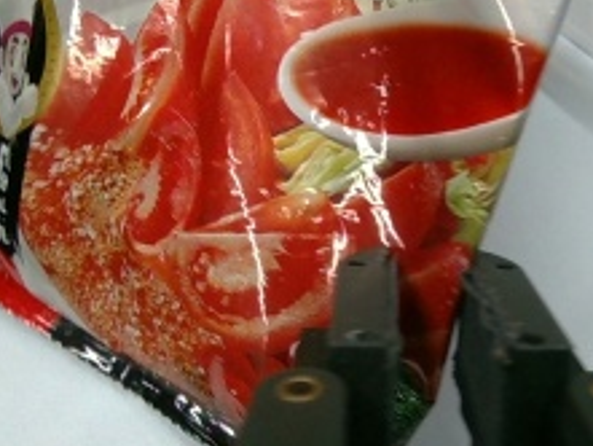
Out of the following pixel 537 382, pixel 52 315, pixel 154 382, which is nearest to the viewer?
pixel 537 382

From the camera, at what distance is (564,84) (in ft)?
0.652

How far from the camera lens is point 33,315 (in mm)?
146

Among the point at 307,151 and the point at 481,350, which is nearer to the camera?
the point at 481,350

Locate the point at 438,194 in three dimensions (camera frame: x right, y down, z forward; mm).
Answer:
(24, -5, 95)

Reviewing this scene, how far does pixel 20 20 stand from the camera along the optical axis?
0.141 meters

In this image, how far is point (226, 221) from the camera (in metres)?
0.107

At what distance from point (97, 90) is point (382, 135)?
0.065 metres

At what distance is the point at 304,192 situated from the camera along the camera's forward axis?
0.330ft

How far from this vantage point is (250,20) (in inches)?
4.59

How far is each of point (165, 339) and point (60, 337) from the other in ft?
0.134

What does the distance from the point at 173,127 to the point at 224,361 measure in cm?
4.7

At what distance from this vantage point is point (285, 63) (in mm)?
110

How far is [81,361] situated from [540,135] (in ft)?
0.498

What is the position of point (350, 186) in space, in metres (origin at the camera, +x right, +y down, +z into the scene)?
(0.009, -0.006, 0.098)

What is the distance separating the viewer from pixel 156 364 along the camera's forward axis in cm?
11.6

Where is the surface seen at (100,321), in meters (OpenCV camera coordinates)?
(-0.040, 0.021, 0.127)

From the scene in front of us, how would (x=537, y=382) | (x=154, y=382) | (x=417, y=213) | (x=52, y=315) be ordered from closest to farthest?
(x=537, y=382), (x=417, y=213), (x=154, y=382), (x=52, y=315)

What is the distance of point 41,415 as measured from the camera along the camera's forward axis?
0.482 feet

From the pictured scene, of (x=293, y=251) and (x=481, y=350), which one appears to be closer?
(x=481, y=350)

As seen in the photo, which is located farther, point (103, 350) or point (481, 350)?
point (103, 350)

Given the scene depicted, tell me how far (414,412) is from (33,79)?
11.0cm

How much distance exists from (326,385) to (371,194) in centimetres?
3.8
